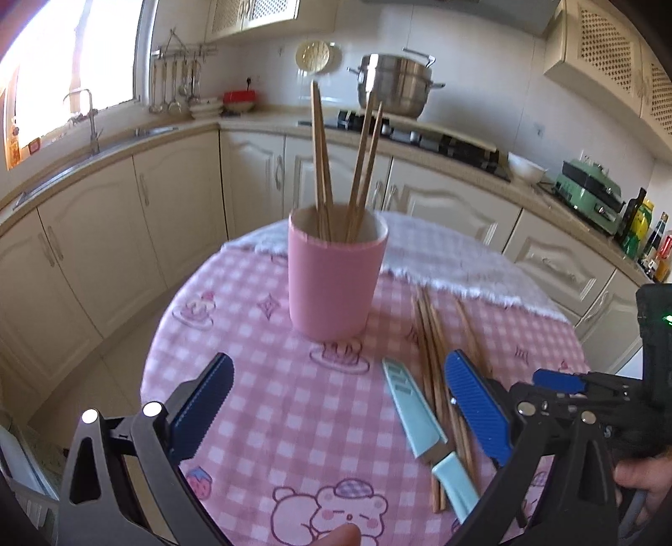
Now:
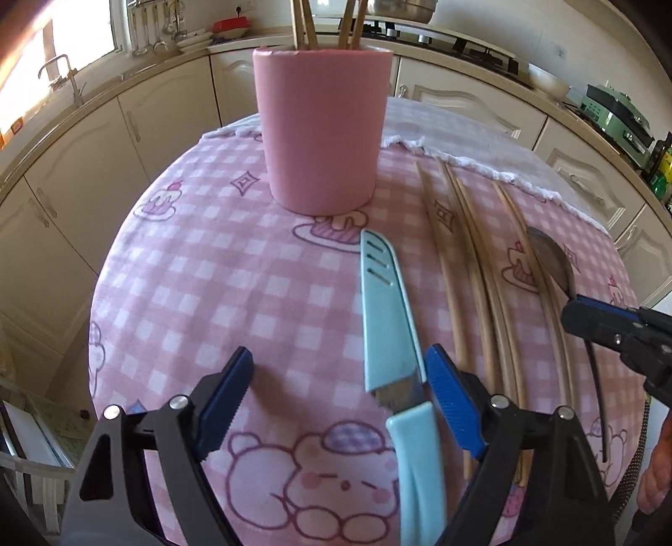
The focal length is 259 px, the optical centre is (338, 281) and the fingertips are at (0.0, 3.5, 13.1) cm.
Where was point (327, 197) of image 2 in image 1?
[335, 332]
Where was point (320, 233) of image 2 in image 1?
[329, 357]
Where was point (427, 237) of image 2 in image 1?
[404, 358]
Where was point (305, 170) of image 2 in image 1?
[321, 317]
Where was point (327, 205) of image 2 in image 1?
[334, 336]
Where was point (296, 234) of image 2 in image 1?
[312, 357]
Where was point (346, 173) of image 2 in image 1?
[349, 318]
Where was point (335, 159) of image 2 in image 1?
[343, 311]
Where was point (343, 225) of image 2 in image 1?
[345, 351]
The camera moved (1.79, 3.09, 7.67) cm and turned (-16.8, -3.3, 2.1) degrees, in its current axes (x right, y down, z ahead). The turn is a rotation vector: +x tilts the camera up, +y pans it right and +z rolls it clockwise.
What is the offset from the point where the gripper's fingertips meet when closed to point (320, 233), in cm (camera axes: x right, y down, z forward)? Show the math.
Same point in image 1: (329, 357)
Lens distortion: too large to triangulate
Depth by eye ≈ 16.3 cm
Right of the camera = (x - centre x) * depth / focal length = (320 - 338) * 16.3 / 259 = -1.1 cm
Down from the camera = (y - centre y) * depth / focal length = (233 - 281) * 16.3 / 259 = -3.0 cm
From the fingertips = (right, down, depth) - fingertips = (-1.1, -3.0, 16.3) - (0.0, 3.5, 13.1) = (-1.1, -6.5, 3.2) cm
Between the fingers? no
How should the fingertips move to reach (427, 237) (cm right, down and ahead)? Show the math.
Same point in image 1: (404, 358)
Lens distortion: too large to triangulate
Depth by eye ≈ 16.7 cm
Right of the camera ≈ 6.0 cm
Down from the camera ≈ -2.9 cm
From the fingertips = (right, down, depth) - fingertips = (6.0, -2.9, 16.7) - (0.0, 3.5, 13.1) = (6.0, -6.4, 3.6) cm
Between the fingers? no
